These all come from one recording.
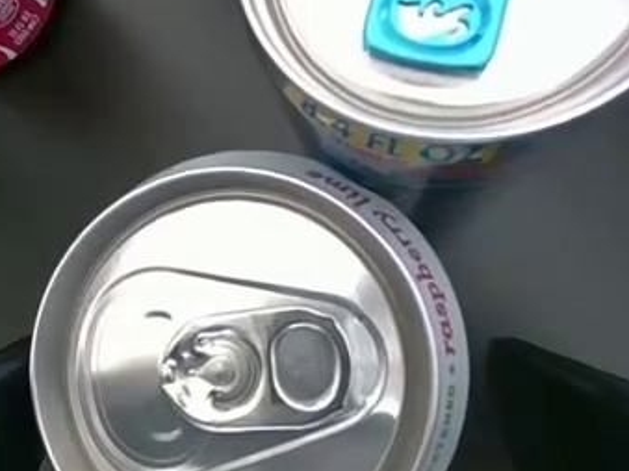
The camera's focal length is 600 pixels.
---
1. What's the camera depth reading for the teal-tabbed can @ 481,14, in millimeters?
72 mm.
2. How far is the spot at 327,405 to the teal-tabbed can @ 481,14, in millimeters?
52 mm.
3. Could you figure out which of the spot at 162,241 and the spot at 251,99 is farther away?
The spot at 251,99.
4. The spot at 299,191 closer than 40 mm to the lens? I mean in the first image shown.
Nope.
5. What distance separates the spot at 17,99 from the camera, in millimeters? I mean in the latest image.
221 mm.
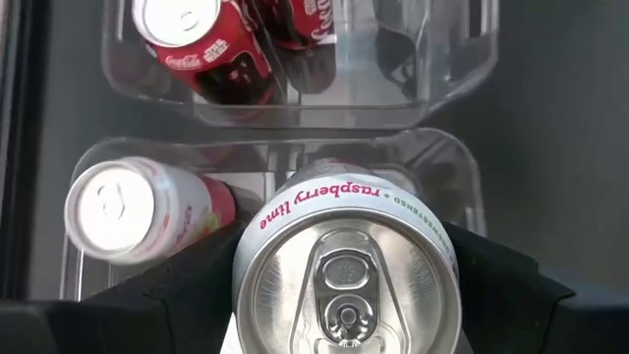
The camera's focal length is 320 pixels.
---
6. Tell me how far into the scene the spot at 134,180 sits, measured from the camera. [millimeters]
181 mm.
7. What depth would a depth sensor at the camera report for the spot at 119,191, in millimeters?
180 mm.
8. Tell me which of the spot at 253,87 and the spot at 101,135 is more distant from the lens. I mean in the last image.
The spot at 101,135.
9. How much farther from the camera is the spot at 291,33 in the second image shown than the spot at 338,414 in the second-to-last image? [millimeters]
190 mm.
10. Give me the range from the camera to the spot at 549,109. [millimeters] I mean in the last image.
286 mm.
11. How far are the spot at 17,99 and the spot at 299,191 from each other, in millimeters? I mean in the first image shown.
184 mm.
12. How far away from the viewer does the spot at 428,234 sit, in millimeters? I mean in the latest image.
84 mm.
